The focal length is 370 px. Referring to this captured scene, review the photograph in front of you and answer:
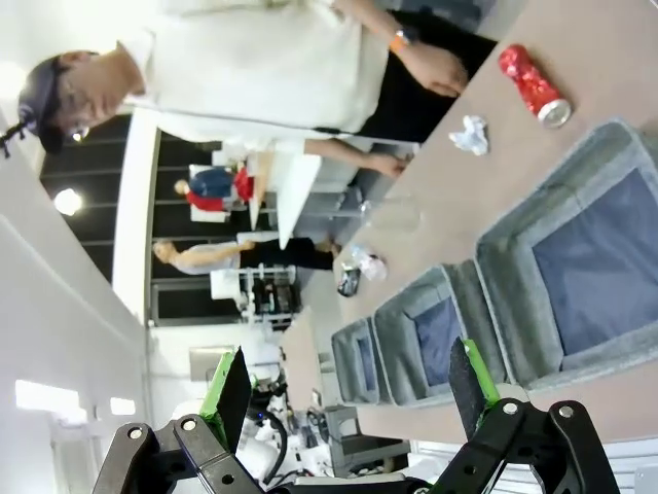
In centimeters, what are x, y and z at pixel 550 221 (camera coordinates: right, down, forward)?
(29.7, -4.7, 43.8)

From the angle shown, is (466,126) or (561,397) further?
(466,126)

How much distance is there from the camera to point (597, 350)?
0.363m

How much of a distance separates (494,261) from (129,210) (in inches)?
213.52

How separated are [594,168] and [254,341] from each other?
5.788m

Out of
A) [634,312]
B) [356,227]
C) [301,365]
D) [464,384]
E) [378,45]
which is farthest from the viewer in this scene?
[356,227]

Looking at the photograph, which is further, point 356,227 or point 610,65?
point 356,227

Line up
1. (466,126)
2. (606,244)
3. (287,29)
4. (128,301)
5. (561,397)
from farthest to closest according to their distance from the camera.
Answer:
(128,301), (287,29), (466,126), (561,397), (606,244)

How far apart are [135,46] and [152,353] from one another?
18.862 feet

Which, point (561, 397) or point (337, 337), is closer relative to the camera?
point (561, 397)

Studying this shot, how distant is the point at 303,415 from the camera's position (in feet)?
7.241

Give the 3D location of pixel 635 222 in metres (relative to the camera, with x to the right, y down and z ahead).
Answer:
(0.343, -0.038, 0.315)

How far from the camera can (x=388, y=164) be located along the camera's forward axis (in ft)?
3.317

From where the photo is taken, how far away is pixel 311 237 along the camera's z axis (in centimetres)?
406.1

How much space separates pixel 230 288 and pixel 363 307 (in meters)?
4.346

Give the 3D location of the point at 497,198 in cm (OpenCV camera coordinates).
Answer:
(27.1, -9.4, 55.4)

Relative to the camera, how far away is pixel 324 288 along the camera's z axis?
4.196 m

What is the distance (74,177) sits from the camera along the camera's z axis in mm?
4502

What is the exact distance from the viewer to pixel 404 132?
3.015 feet

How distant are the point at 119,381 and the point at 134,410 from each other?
572mm

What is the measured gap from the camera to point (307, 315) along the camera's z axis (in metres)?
2.109

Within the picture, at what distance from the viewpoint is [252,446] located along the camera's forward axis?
41.08 inches

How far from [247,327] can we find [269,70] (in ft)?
18.642
